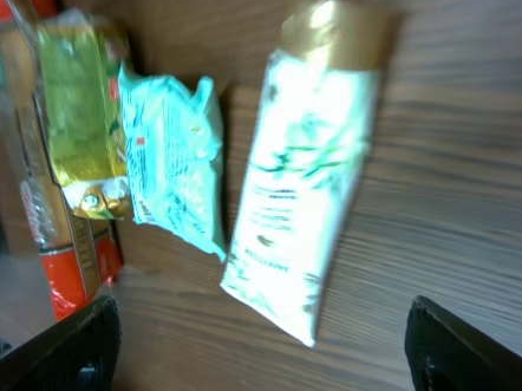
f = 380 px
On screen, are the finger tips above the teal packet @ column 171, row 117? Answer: no
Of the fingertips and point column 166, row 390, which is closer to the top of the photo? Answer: the fingertips
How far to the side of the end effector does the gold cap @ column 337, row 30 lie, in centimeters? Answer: right 3.1
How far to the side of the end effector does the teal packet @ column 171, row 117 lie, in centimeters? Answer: left 5.7
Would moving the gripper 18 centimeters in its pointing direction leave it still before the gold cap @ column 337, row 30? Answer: no
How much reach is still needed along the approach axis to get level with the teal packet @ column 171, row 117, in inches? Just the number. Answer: 6.4
